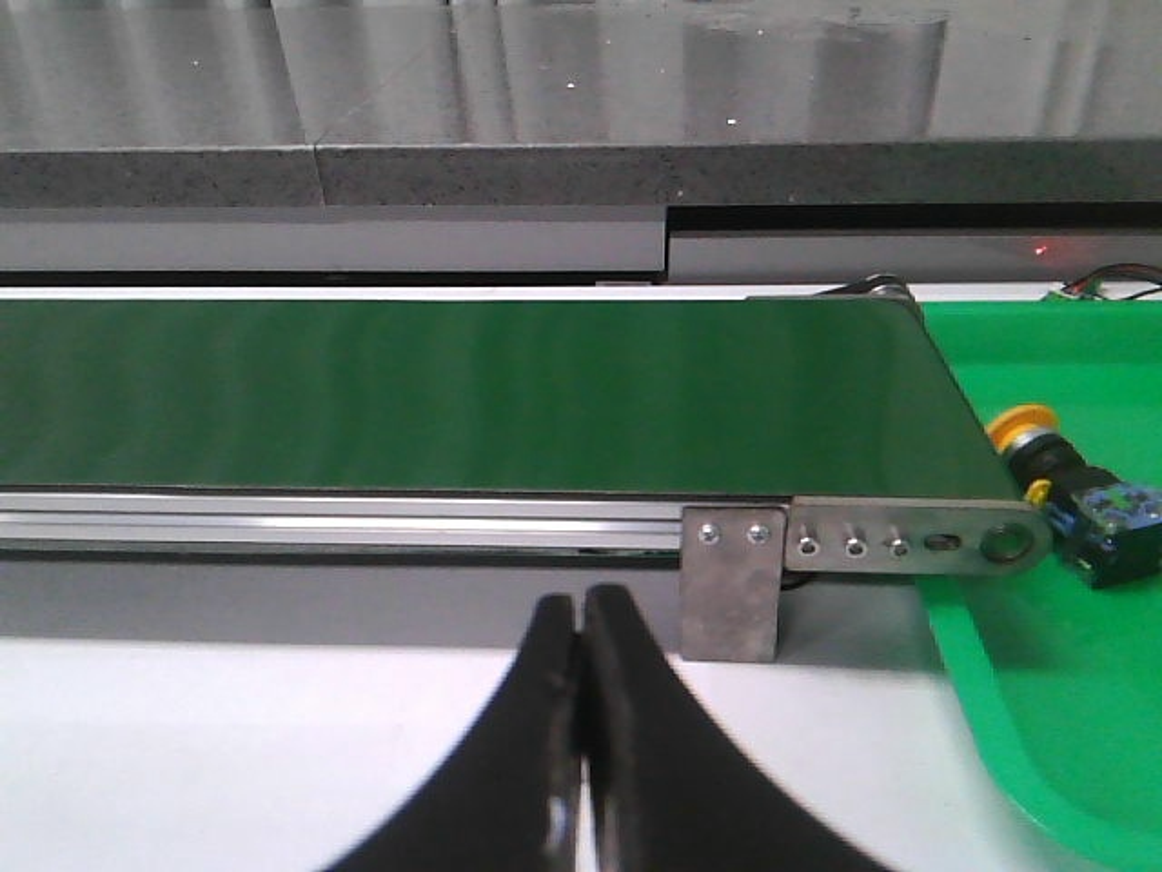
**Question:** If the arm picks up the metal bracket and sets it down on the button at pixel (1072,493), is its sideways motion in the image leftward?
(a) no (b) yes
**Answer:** (a) no

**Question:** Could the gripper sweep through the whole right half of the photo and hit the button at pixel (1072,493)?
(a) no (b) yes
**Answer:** (b) yes

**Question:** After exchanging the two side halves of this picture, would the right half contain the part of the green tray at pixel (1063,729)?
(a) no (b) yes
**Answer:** (a) no

